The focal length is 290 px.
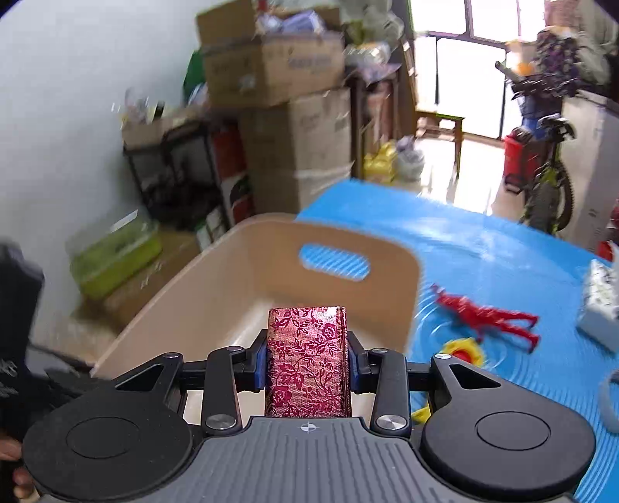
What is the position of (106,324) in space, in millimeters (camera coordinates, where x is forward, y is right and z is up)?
(899, -776, -200)

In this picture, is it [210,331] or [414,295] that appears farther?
[210,331]

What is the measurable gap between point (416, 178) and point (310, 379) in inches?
67.37

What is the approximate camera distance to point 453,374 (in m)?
0.075

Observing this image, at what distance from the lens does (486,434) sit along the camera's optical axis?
4.6 centimetres

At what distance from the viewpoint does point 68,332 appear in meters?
0.630

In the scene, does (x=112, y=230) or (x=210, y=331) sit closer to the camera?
(x=210, y=331)

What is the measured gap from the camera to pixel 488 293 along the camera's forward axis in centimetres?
34.9

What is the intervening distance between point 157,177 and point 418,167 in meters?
1.382

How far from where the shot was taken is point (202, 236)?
3.446 feet

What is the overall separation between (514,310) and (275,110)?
832 mm

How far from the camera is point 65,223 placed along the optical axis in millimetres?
790

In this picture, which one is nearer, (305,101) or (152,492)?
(152,492)

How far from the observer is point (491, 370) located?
26.5cm

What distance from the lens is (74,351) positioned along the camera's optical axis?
627mm

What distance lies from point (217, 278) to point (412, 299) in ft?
0.631

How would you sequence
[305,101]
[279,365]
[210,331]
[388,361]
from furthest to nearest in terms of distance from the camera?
[305,101] > [210,331] > [279,365] > [388,361]

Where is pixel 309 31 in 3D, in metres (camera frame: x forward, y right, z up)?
(0.687, 0.003, 0.775)

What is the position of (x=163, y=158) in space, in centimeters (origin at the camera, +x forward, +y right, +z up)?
(105.8, -62.6, 48.7)

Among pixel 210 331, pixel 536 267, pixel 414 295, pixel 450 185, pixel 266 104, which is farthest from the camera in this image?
pixel 450 185

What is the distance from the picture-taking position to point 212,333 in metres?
0.296

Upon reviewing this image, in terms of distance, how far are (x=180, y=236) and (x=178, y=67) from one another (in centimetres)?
82.3

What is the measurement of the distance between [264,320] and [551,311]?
408 millimetres
